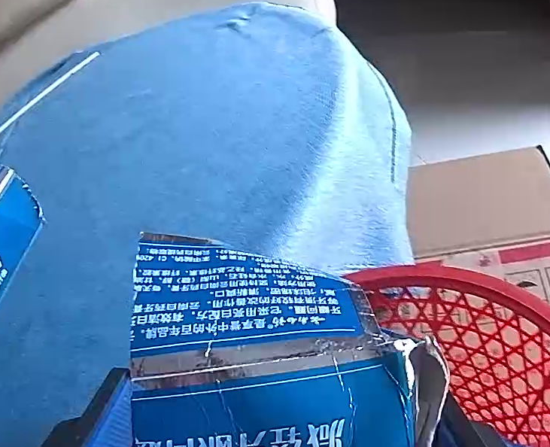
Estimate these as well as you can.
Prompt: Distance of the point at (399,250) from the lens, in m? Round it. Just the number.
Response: 0.33

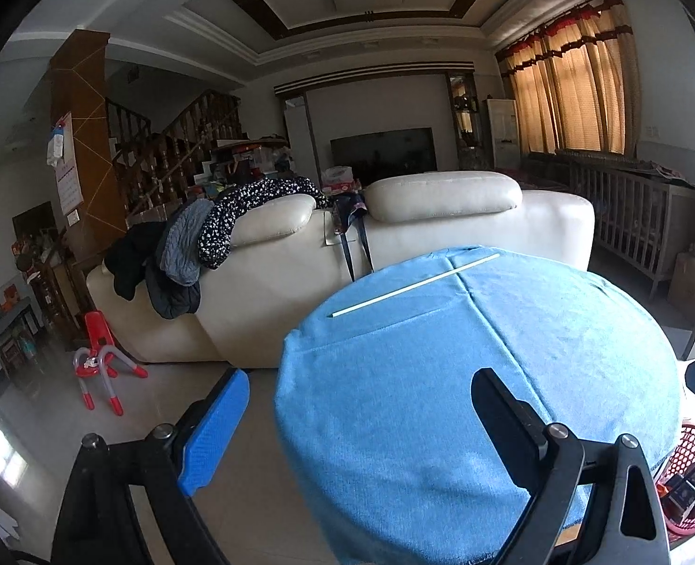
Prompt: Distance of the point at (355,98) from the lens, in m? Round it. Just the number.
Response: 4.00

